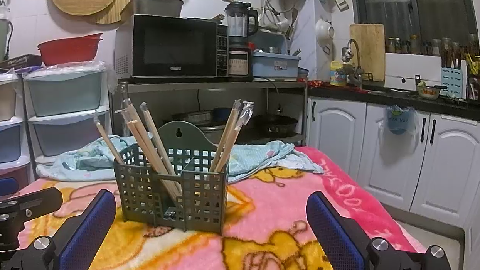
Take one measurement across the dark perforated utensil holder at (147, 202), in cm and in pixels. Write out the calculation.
Physical size: about 17.5 cm
Edge pixels: (165, 226), (177, 121)
Apparent size = sqrt((177 - 165)^2 + (226 - 121)^2) = 106 px
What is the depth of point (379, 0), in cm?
146.4
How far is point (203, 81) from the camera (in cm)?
106.9
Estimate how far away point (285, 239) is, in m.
0.32
